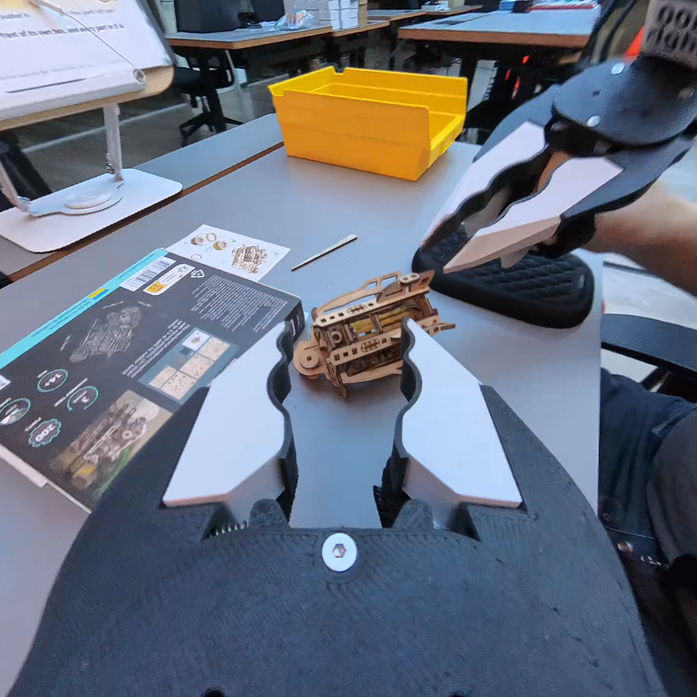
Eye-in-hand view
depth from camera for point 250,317 9 inches
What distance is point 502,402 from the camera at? 3 inches
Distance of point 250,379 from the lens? 4 inches
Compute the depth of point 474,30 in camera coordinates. 48 inches
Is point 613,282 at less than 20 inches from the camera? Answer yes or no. no
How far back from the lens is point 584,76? 7 inches
